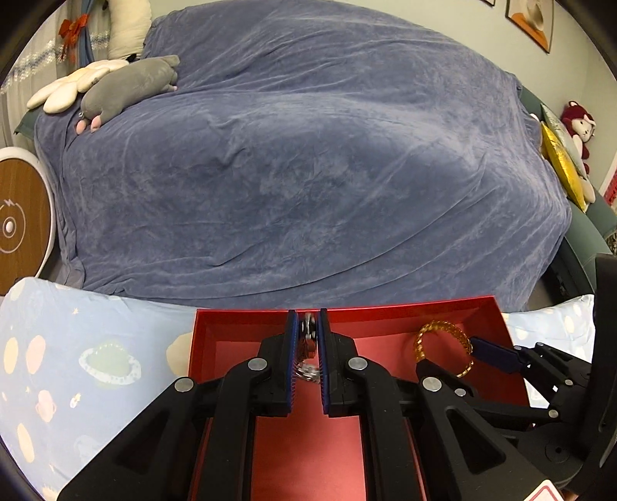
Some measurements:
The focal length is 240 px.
1. Any idea how far the spot at pixel (x=328, y=141) is from the spot at pixel (x=407, y=333) (millimetres)? No need to be exact. Reply in plain English.
distance from the spot at pixel (x=328, y=141) to the spot at pixel (x=407, y=333) is roughly 460 mm
2. How much distance separates the camera from the spot at pixel (x=405, y=65) (millimetres)? No need to be exact. Reply in plain English.
The spot at pixel (x=405, y=65) appears at a camera distance of 647 mm.
3. How far would I have to move to get from the spot at pixel (x=128, y=241) to the spot at pixel (x=312, y=57) in a straight line (millimetres)? No need to be exact. Reply in plain English.
As the crow flies, the spot at pixel (x=128, y=241) to the spot at pixel (x=312, y=57) is 904 mm.
4. Out of the spot at pixel (x=128, y=241) and the spot at pixel (x=407, y=333), which is closer in? Reply in plain English.
Measured from the camera, the closer of the spot at pixel (x=128, y=241) and the spot at pixel (x=407, y=333) is the spot at pixel (x=407, y=333).
5. Give me the depth of the spot at pixel (x=204, y=193). Measure in millimetres. No need to be exact. Reply in plain English.
From where the picture was taken, the spot at pixel (x=204, y=193) is about 565 mm away.
6. quick q: the spot at pixel (x=299, y=390) farther from cam than the spot at pixel (x=312, y=57)?
no
